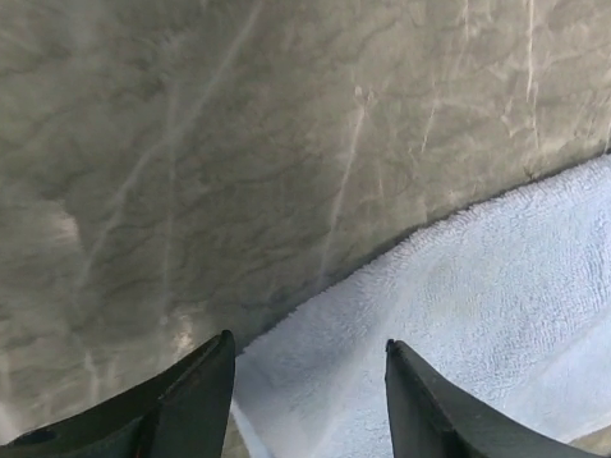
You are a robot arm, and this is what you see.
Does the towel near <574, 300> lie closer than 6 cm to the tips of the claw? Return JSON. Answer: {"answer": false}
